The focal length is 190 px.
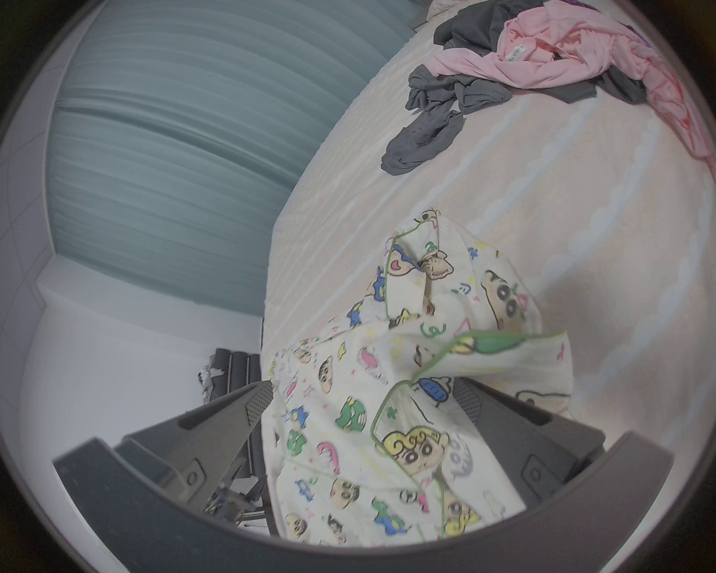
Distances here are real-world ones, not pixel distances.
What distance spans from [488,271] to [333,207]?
379 millimetres

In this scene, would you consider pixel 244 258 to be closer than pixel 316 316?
No

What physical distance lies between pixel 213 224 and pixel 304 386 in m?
1.579

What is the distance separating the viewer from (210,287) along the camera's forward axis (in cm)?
167.5

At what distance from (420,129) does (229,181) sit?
141.9 centimetres

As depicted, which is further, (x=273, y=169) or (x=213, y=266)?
(x=213, y=266)

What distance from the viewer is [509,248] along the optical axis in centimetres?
13.0

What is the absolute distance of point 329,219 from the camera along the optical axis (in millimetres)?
433

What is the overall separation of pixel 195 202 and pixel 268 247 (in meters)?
0.706

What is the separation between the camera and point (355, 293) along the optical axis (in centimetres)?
27.5

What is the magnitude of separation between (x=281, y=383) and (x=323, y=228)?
37.1 cm

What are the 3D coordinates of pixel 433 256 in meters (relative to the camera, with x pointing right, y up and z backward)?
(0.076, 0.030, -0.183)

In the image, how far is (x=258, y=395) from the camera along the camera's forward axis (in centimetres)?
7.6

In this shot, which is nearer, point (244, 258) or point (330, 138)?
point (330, 138)

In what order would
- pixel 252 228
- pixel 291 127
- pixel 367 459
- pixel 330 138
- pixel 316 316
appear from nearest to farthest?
1. pixel 367 459
2. pixel 316 316
3. pixel 330 138
4. pixel 291 127
5. pixel 252 228

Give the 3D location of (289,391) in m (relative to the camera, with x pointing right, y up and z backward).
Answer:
(-0.132, -0.204, -0.338)

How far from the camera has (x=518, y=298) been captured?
0.374 feet

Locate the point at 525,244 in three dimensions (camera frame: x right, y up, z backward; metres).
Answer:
(0.133, 0.033, -0.120)

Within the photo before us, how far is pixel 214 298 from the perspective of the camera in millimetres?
1773

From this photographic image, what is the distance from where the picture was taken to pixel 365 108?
0.525 metres

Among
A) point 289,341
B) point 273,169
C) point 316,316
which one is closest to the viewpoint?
point 316,316

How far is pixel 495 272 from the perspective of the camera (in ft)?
0.441

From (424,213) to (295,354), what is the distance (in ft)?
1.130
